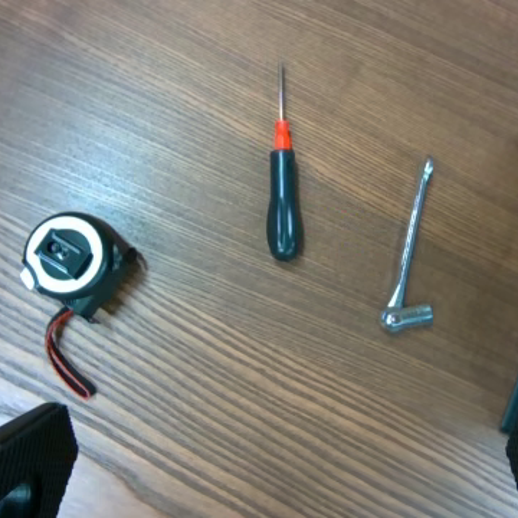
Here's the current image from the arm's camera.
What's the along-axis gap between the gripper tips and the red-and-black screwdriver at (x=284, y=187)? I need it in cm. 23 cm
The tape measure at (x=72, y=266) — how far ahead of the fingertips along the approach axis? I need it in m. 0.17 m
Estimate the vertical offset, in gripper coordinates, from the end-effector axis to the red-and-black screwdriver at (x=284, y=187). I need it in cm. 2 cm down
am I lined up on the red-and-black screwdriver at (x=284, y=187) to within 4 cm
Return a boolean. true
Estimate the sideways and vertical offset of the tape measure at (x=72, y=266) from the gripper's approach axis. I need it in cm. 13 cm left, 5 cm down
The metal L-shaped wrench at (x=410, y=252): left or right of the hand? right
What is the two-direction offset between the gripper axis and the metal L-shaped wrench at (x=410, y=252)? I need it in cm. 8 cm right, 7 cm down
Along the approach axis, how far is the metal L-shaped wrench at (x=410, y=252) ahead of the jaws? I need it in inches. 9 in
